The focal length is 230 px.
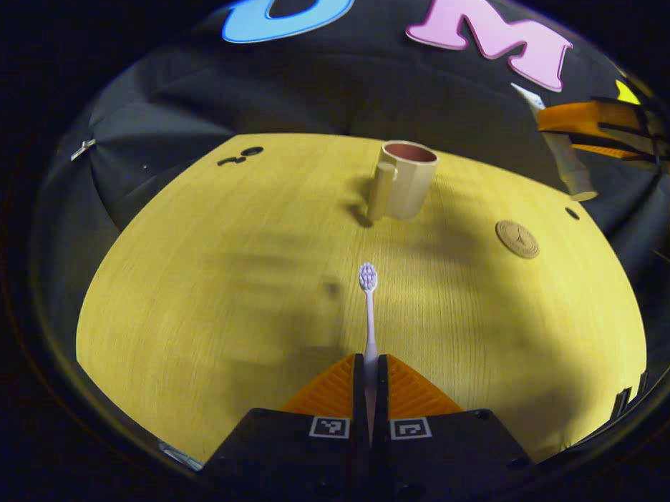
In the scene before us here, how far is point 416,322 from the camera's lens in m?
0.198

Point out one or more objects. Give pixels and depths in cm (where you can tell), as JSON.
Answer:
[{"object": "white toothbrush", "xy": [368, 303]}, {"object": "beige cup", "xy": [406, 179], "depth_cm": 22.8}, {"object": "wooden desktop", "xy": [217, 282], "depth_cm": 22.4}, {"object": "toothpaste tube", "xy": [564, 156]}, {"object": "round brown coaster", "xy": [517, 239], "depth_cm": 28.2}]

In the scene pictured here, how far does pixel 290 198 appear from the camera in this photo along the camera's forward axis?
0.321 meters

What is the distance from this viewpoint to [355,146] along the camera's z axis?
451 mm

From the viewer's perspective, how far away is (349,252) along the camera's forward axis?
25.5 centimetres

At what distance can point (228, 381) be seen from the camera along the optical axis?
15.6cm

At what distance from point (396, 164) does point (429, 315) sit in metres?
0.179

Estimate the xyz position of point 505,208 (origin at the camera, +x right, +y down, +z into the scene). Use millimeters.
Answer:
(312, -96, 335)

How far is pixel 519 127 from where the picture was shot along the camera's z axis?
0.994 feet

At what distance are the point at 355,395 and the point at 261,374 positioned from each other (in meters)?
0.117

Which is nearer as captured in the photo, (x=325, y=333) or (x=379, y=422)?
(x=379, y=422)

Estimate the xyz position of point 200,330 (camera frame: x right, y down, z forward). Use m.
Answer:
(-0.136, 0.084, 0.187)

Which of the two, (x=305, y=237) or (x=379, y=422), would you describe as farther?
(x=305, y=237)

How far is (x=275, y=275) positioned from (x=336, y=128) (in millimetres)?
413

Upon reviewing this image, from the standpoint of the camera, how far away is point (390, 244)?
26.5 centimetres

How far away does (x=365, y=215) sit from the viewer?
298mm

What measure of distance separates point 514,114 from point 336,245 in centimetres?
48.1

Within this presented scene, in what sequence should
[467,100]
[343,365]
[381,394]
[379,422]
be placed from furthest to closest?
1. [467,100]
2. [343,365]
3. [381,394]
4. [379,422]
